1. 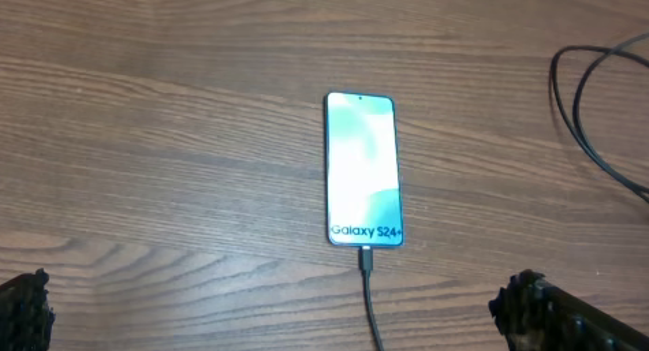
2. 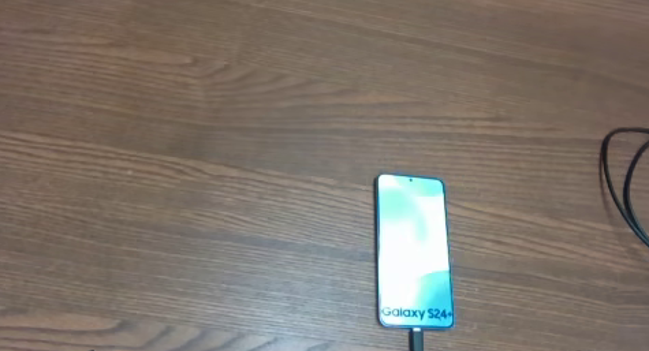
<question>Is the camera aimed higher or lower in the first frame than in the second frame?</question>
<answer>lower</answer>
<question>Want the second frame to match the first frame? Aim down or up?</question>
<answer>down</answer>
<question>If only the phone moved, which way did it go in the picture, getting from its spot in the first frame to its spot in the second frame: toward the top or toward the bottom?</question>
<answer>toward the bottom</answer>
